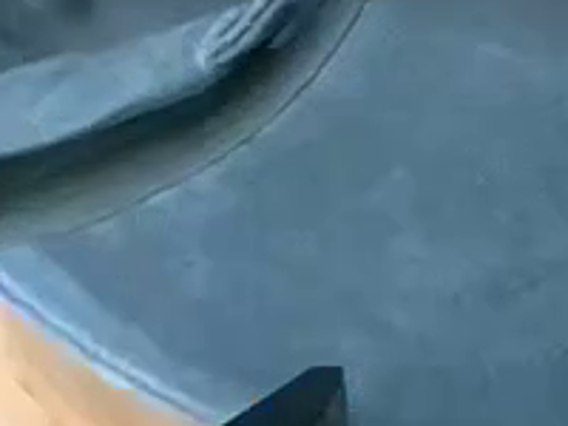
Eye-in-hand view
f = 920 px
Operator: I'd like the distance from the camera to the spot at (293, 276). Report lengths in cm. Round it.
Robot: 15
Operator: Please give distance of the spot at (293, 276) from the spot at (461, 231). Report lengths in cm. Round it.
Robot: 3
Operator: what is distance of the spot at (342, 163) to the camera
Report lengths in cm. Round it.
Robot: 15
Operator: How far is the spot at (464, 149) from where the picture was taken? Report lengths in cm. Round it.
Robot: 13
